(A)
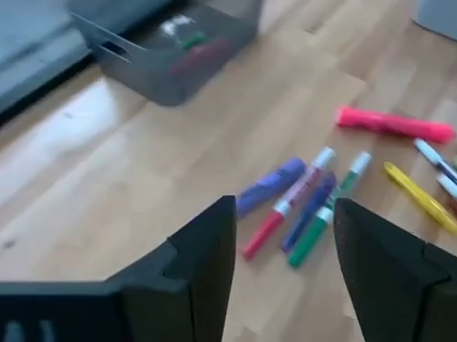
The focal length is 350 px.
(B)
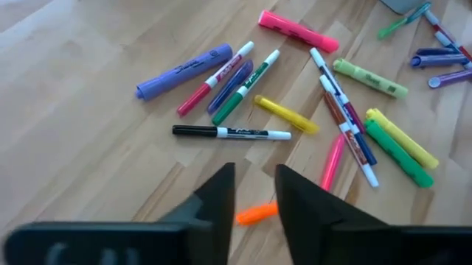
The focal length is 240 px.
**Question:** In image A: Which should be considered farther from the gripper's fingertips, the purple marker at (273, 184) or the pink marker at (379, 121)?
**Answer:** pink marker

